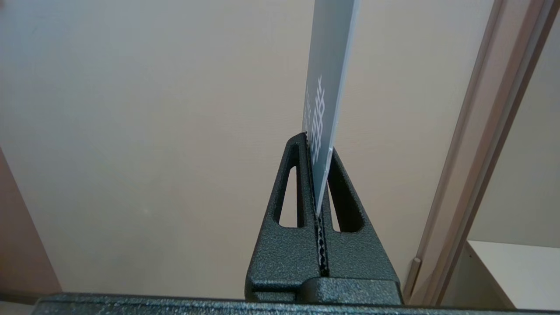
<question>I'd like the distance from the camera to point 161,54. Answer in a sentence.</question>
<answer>In camera coordinates, point 161,54 has a depth of 462mm.</answer>
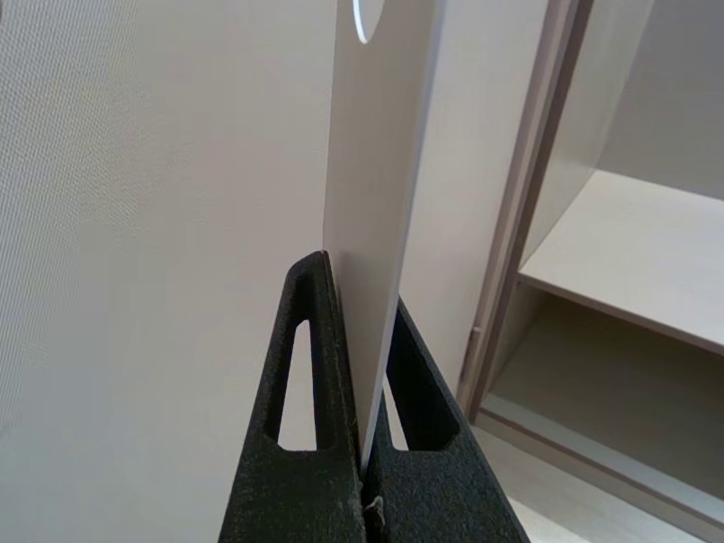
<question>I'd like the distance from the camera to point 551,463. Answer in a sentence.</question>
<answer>In camera coordinates, point 551,463 has a depth of 1081mm.</answer>
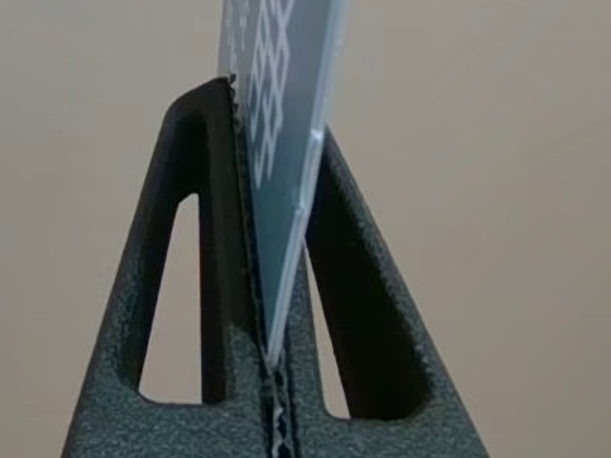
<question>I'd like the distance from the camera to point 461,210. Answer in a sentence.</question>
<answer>In camera coordinates, point 461,210 has a depth of 569mm.</answer>
